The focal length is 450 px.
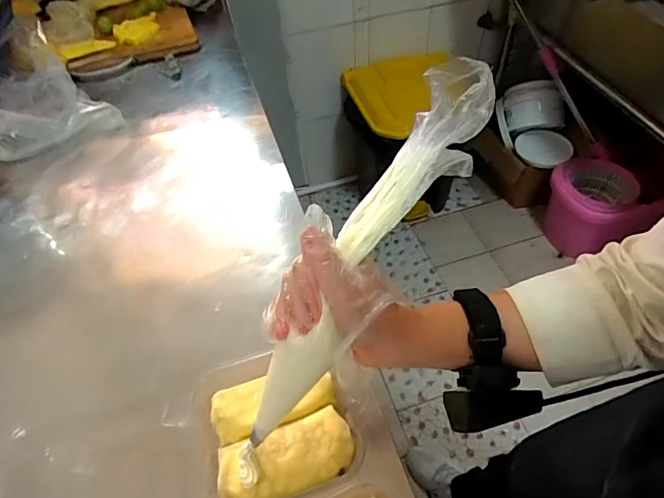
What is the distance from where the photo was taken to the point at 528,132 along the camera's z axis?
1492mm

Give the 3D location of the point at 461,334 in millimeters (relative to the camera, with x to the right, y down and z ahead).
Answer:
(100, 65, 340)

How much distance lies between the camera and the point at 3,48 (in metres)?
0.75

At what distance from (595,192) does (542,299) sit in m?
1.25

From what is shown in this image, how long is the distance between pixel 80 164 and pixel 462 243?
1164 mm

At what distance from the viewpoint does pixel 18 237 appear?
2.036 feet

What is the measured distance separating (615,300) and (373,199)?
203 millimetres

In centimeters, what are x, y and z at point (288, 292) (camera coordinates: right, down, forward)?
(-3.1, 3.2, 33.2)

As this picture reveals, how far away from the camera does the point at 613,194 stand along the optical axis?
136.0 cm

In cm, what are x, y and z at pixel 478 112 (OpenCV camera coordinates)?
(12.4, -11.5, 37.2)

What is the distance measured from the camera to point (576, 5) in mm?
1012

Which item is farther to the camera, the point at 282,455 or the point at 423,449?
the point at 423,449

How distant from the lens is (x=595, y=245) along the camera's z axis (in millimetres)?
1291

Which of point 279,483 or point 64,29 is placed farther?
point 64,29

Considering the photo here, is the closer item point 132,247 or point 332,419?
point 332,419

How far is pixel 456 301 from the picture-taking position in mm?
360

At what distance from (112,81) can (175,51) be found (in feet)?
0.40

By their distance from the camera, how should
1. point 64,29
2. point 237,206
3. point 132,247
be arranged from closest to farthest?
point 132,247 → point 237,206 → point 64,29

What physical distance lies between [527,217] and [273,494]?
4.640 ft

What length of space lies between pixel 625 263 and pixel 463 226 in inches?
48.31

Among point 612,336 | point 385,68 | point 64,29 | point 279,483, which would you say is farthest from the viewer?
point 385,68

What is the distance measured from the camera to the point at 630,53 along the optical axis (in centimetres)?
102.4

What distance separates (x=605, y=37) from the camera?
103.8 cm
